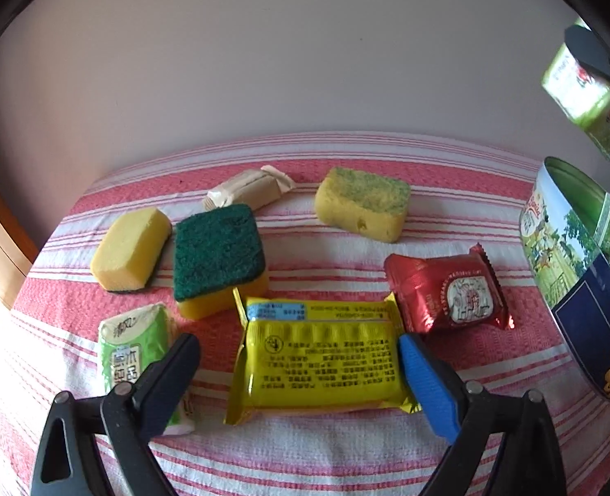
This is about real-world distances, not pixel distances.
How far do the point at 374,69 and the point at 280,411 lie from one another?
0.362 m

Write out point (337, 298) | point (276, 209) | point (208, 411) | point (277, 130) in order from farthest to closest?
point (277, 130), point (276, 209), point (337, 298), point (208, 411)

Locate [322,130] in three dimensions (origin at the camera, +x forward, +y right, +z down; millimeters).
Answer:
(332, 25, -168)

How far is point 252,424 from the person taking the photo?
3.61 inches

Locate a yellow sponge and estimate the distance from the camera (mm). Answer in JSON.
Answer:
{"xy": [130, 250], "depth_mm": 137}

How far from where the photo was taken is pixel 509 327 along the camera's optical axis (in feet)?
0.367

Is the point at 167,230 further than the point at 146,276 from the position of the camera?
Yes

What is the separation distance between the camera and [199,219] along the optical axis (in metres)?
0.152

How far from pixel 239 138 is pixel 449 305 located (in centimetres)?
33.7

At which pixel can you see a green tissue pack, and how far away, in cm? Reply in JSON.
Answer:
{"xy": [134, 354], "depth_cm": 8.9}

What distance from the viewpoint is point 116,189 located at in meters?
0.276

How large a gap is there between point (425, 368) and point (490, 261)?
123 millimetres

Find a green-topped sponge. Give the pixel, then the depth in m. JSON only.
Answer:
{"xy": [218, 256], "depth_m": 0.127}

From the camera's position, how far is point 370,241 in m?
0.166

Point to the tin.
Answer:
[571,252]

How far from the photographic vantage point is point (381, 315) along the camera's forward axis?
106 millimetres

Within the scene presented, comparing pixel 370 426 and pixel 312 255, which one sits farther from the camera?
pixel 312 255

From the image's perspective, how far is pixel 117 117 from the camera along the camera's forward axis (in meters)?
0.279

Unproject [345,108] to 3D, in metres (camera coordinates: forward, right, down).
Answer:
(0.306, 0.057, -0.192)

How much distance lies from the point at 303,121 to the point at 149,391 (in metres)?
0.346

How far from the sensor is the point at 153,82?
25.4 cm

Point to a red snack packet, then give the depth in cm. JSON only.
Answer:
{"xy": [448, 293], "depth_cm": 10.9}

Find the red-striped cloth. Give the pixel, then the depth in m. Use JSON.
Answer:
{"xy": [305, 457], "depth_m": 0.080}
